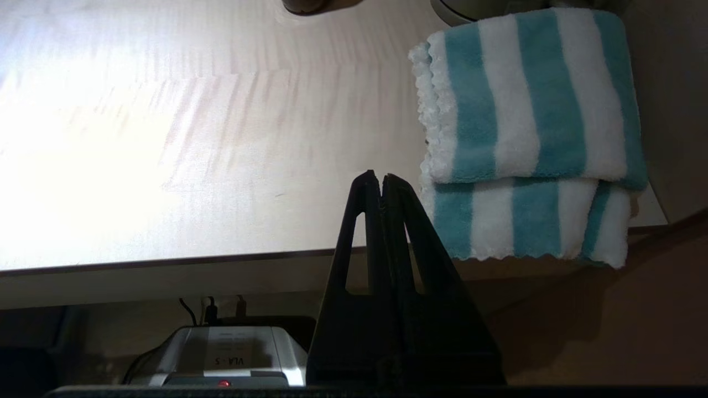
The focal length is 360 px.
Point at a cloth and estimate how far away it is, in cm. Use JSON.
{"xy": [525, 139], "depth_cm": 24.6}
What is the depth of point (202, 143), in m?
0.344
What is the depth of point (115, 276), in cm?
32.3
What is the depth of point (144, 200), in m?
0.322
